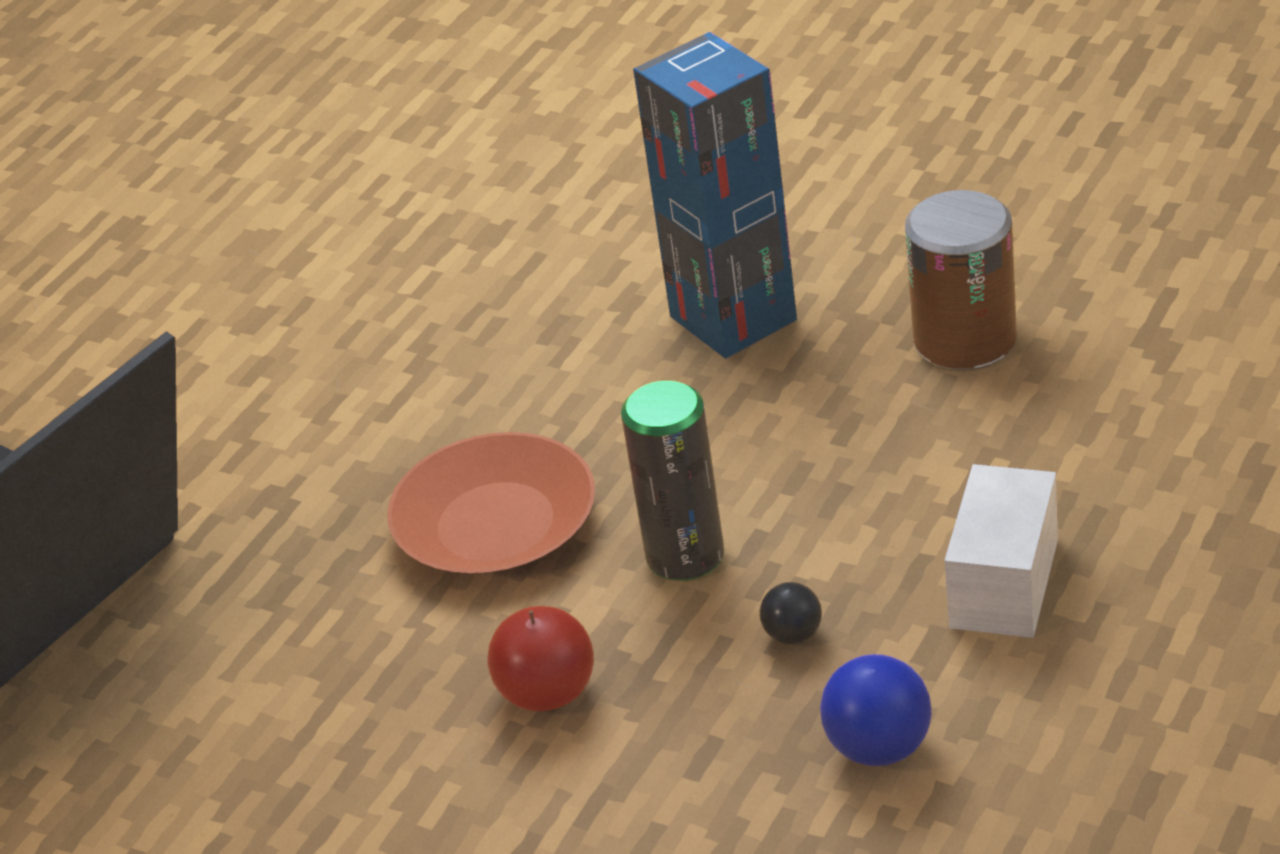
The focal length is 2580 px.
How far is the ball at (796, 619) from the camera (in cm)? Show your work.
Physical size ≈ 3.9 cm
Edges: (768, 591), (812, 635)
Size in the image = √((812 − 768)² + (635 − 591)²) = 62 px
Depth = focal length × physical size ÷ size in the image = 2580 × 3.9 ÷ 62 = 162.3 cm
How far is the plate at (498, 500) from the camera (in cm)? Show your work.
Physical size ≈ 14.2 cm
Edges: (388, 519), (594, 485)
Size in the image = √((594 − 388)² + (519 − 485)²) = 209 px
Depth = focal length × physical size ÷ size in the image = 2580 × 14.2 ÷ 209 = 175.3 cm
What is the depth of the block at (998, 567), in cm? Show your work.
Physical size ≈ 10.8 cm
Edges: (991, 632), (1010, 468)
Size in the image = √((1010 − 991)² + (632 − 468)²) = 165 px
Depth = focal length × physical size ÷ size in the image = 2580 × 10.8 ÷ 165 = 168.9 cm
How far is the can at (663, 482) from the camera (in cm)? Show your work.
Physical size ≈ 5.2 cm
Edges: (633, 487), (713, 474)
Size in the image = √((713 − 633)² + (487 − 474)²) = 81 px
Depth = focal length × physical size ÷ size in the image = 2580 × 5.2 ÷ 81 = 165.6 cm
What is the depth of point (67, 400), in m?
1.941
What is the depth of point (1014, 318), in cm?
183.1
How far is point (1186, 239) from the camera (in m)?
1.919
